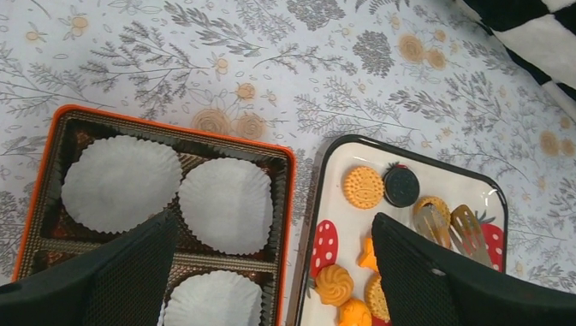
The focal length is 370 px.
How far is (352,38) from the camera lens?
45.7 cm

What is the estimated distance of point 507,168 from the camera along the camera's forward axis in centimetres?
51.0

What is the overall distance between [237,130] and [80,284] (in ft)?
1.024

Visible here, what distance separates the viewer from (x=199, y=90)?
14.81 inches

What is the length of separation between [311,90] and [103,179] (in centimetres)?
23.7

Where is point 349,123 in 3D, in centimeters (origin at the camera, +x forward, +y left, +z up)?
(43.2, -7.2, 4.6)

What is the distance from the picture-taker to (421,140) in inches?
18.33

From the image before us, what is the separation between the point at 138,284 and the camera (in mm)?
105

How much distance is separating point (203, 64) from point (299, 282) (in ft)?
0.796

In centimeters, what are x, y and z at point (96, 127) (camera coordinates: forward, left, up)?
(30.8, 16.3, 3.0)

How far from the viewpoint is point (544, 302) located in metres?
0.061

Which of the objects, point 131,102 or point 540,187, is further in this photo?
point 540,187

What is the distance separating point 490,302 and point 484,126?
19.95 inches

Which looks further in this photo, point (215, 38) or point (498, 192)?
point (498, 192)

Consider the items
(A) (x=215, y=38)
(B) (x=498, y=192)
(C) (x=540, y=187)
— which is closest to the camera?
(A) (x=215, y=38)

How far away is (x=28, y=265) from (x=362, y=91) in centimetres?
37.2

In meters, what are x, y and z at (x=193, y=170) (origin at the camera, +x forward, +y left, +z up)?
(0.344, 0.088, -0.007)

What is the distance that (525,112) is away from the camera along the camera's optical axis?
1.787ft

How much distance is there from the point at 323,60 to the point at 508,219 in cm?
32.6

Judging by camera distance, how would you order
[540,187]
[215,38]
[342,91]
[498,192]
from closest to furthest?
[215,38]
[342,91]
[498,192]
[540,187]

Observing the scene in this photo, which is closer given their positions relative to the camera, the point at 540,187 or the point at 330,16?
the point at 330,16

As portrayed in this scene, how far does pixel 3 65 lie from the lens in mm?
317

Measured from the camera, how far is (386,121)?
0.452 metres
